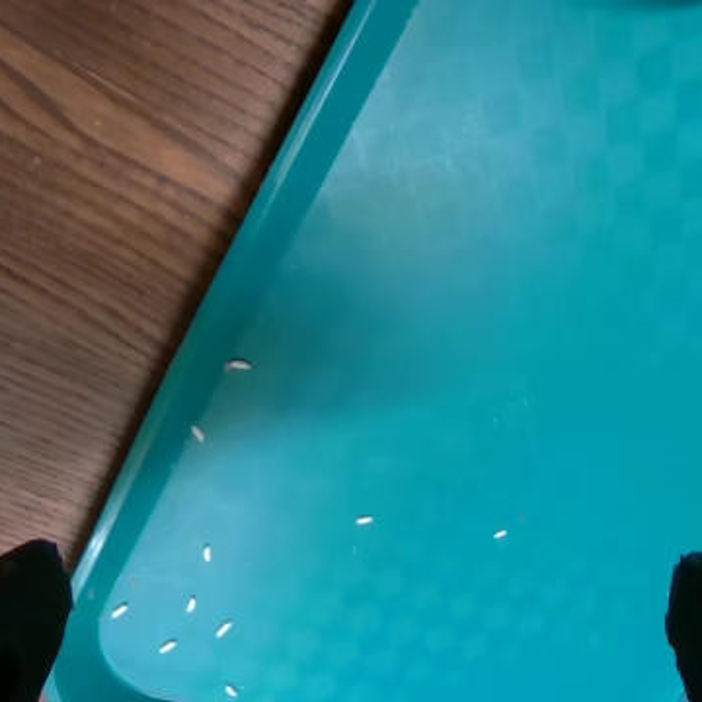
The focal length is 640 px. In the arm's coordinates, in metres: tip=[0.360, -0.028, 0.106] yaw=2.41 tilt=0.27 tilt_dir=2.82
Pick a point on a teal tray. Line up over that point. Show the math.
Teal tray: at (595, 244)
Going straight down, the gripper lands at: (277, 342)
Gap right in the image ≈ 0.106 m
Gap up in the image ≈ 0.026 m
Image right, in the arm's axes = (cos(yaw), sin(yaw)) = (cos(2.41), sin(2.41)) = (-0.744, 0.668)
Image up, in the arm's axes = (-sin(yaw), cos(yaw)) = (-0.668, -0.744)
Move = gap right × image right + gap up × image up = 0.106 × (-0.744, 0.668) + 0.026 × (-0.668, -0.744) = (-0.096, 0.051) m
Target = tip + move = (0.360, -0.028) + (-0.096, 0.051) = (0.264, 0.023) m
Distance to move = √((-0.096)² + 0.051²) = 0.109 m
Lined up already (within 0.02 m)? 0.109 ≥ 0.02, so no
